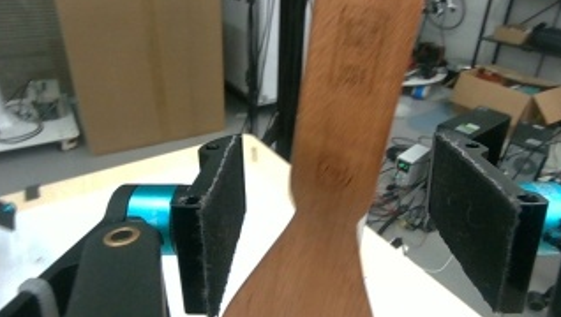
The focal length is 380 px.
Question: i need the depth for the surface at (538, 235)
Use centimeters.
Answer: Around 6.8 cm.

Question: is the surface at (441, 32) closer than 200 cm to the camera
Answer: Nope.

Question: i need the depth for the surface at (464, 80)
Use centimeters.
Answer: Around 247.6 cm.

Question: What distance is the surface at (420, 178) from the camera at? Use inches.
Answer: Around 70.2 in.

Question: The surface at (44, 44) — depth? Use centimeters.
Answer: Around 235.9 cm.

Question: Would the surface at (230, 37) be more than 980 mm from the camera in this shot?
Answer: Yep.

